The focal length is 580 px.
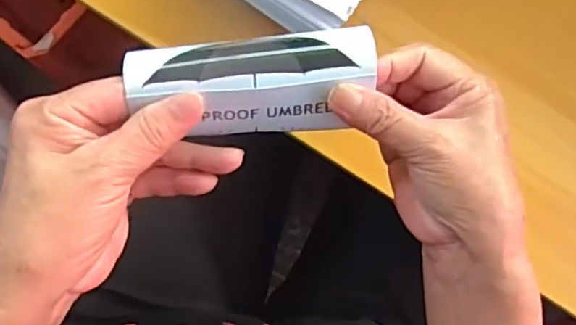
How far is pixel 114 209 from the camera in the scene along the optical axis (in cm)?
26.1

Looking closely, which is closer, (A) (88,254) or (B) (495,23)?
(A) (88,254)

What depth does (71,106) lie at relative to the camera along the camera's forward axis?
25.9cm

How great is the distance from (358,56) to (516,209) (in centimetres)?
10.7

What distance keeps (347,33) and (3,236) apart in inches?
7.15

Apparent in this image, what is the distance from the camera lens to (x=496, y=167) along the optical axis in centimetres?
27.6

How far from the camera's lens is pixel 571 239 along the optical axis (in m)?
0.426

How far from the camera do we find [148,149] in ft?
0.856

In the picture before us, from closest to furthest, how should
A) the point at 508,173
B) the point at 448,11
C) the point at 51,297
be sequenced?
the point at 51,297, the point at 508,173, the point at 448,11

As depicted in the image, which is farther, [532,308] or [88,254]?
[532,308]

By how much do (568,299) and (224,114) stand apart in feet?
0.990

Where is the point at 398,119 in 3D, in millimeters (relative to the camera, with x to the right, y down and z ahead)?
(53, -21, 274)

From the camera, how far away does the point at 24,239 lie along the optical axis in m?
0.245

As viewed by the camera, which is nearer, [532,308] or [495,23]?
[532,308]

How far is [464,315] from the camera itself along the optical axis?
30.7 cm

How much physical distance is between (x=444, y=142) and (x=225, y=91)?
10.5cm

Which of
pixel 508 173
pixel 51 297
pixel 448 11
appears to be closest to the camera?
pixel 51 297

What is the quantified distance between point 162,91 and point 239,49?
0.042 m

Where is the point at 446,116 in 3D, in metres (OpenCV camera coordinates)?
(0.079, -0.023, 0.286)

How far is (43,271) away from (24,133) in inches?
2.42

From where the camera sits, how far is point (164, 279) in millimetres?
418

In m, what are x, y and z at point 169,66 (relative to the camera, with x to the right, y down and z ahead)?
(-0.055, -0.044, 0.267)

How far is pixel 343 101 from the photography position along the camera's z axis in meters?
0.275
